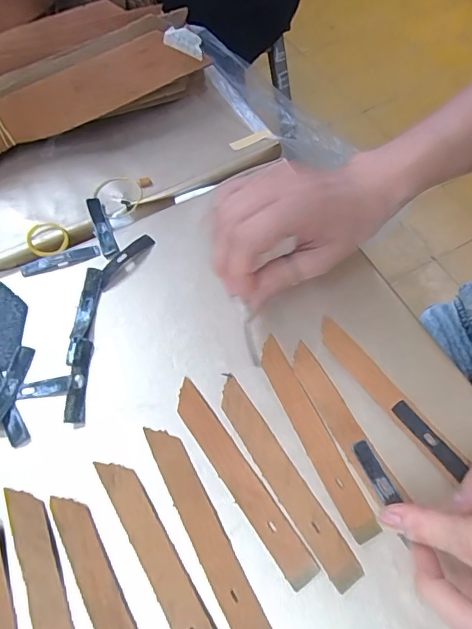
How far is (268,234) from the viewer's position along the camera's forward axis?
0.242 metres

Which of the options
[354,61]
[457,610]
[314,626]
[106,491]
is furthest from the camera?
[354,61]

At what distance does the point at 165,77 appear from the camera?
0.374 metres

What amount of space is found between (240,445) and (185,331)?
8.4 centimetres

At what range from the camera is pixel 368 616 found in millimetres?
226

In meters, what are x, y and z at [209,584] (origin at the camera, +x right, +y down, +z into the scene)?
(-0.011, 0.134, 0.238)

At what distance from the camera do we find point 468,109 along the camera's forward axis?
1.008ft

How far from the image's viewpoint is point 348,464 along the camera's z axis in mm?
258

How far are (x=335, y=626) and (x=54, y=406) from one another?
0.642 feet

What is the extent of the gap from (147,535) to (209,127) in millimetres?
318

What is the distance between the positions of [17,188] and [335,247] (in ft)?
0.851

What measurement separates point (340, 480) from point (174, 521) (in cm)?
9.2

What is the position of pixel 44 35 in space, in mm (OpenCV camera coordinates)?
(-152, -226, 373)

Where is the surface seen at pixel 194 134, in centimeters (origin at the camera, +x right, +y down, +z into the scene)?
(-3.4, -15.9, 39.7)

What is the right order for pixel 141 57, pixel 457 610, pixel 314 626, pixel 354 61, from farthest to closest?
pixel 354 61 → pixel 141 57 → pixel 314 626 → pixel 457 610

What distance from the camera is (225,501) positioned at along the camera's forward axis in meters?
0.255

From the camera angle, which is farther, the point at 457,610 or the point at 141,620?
the point at 141,620

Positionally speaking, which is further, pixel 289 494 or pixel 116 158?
pixel 116 158

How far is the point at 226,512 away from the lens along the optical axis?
0.827ft

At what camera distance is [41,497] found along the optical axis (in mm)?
265

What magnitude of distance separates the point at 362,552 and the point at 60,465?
0.171m

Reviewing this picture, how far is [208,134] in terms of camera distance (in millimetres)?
395
